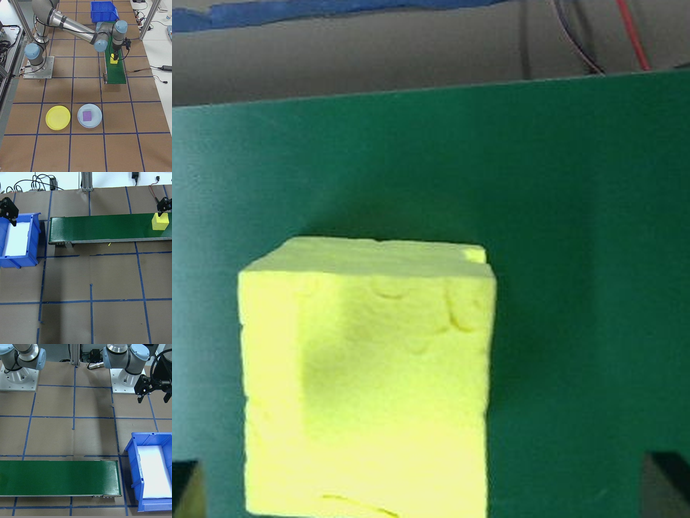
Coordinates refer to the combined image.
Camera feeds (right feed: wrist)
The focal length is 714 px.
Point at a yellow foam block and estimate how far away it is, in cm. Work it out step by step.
Pixel: (367, 384)
Edges: (241, 380), (488, 388)
Span in pixels = sqrt((488 - 241)^2 + (388 - 380)^2) = 247 px
True span ≈ 6.3 cm
Distance from the camera = focal length * true span / span in pixels = 714 * 6.3 / 247 = 18.2 cm
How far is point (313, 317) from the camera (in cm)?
18.0
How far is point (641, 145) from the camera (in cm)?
21.2
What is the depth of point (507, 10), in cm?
28.0
